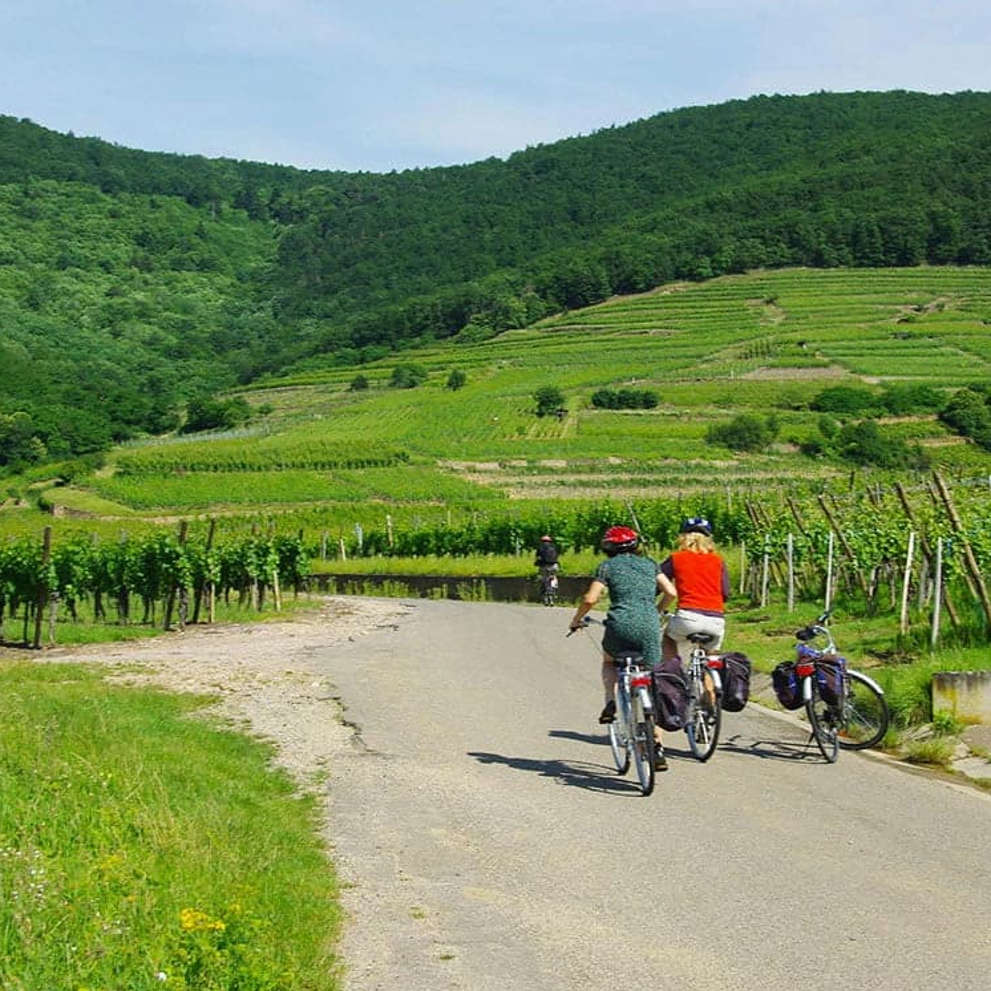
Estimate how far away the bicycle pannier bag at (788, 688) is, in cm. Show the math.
Opposite edges: (779, 663), (797, 709)
Physical size: about 40.5 cm
Size in pixels = sqrt((797 - 779)^2 + (709 - 663)^2) = 49 px
Focal length: about 1240 px
Depth = focal length * physical size / size in pixels = 1240 * 40.5 / 49 = 1024.9 cm
